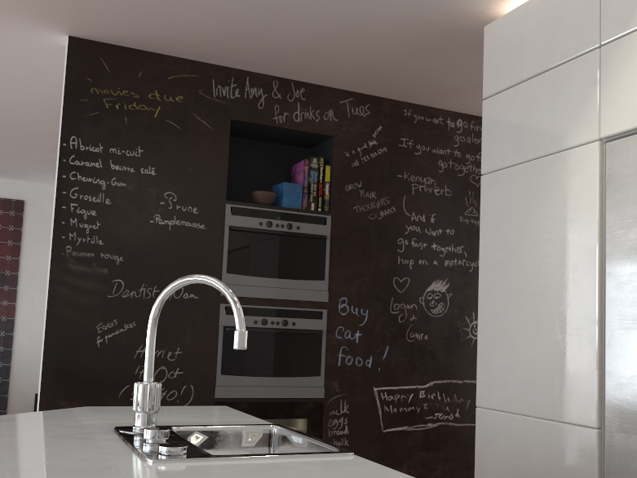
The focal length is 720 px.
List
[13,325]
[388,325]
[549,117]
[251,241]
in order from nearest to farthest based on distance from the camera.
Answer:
1. [549,117]
2. [251,241]
3. [388,325]
4. [13,325]

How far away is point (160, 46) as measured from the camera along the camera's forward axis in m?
3.53

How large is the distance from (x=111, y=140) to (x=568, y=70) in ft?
6.87

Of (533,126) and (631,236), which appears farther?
(533,126)

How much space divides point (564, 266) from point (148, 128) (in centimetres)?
211

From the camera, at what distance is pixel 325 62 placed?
3620 millimetres

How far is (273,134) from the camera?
3972 mm

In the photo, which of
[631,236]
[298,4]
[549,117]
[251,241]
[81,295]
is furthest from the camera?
[251,241]

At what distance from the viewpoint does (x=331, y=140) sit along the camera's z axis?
398 cm

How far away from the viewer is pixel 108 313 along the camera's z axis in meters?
3.39

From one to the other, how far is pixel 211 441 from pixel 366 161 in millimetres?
2379

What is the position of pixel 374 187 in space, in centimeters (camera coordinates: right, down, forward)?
(31, -29, 402)

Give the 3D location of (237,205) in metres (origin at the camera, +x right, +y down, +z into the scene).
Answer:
(-0.41, -0.17, 3.69)

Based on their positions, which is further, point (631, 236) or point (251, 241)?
point (251, 241)

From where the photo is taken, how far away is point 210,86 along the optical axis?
3.70 meters

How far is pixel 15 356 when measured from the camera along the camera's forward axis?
687cm

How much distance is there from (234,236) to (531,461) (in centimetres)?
185

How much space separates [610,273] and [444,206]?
1996 mm

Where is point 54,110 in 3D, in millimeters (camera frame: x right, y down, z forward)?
(-1677, -814, 4664)

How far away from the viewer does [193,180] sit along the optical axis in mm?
3614

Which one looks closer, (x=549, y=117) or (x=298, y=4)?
(x=549, y=117)

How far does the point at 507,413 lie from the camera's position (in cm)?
260

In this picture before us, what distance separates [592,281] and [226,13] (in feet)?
6.15
